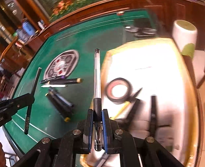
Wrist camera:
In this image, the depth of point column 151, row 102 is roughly 180 mm.
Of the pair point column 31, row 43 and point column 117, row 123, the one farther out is point column 31, row 43.
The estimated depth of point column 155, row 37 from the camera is 292 mm.
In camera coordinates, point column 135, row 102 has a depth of 171 mm.
